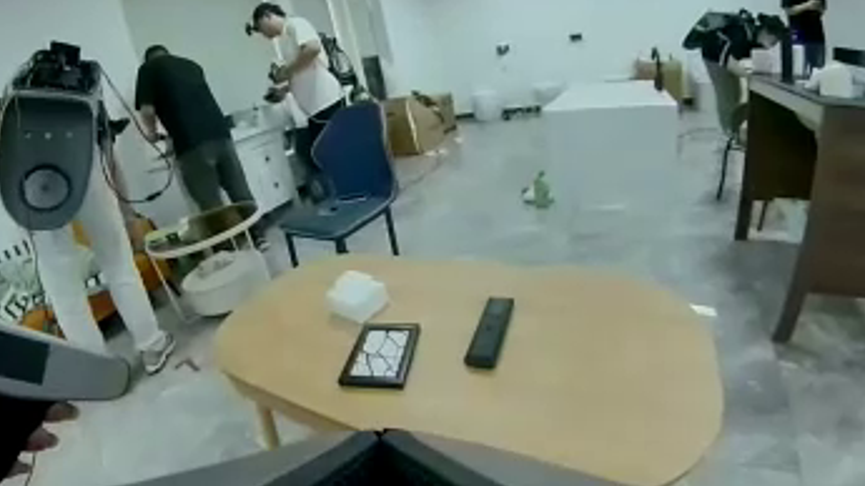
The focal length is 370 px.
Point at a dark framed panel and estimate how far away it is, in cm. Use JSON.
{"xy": [384, 356], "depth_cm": 62.6}
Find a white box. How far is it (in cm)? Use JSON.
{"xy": [357, 294], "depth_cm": 74.6}
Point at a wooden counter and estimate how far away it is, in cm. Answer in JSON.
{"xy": [608, 374], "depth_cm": 48.4}
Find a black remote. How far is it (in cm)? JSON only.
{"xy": [490, 336], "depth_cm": 59.8}
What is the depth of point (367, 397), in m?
0.566
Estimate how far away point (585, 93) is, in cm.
236.3
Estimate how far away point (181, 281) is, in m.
1.927
